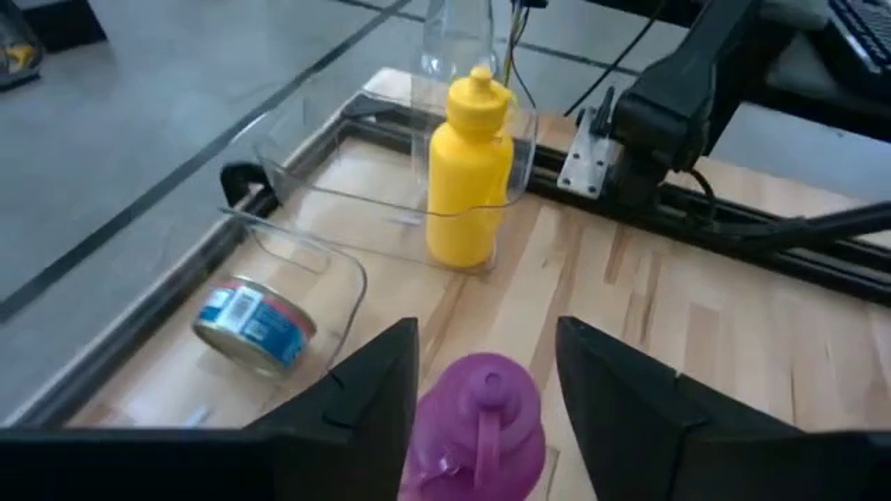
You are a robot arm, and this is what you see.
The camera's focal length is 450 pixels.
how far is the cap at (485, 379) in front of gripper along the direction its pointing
0.060 m.

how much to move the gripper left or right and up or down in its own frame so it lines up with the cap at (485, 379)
0.004 m to the right; 0.056 m down.

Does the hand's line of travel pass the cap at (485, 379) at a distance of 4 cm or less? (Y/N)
N.

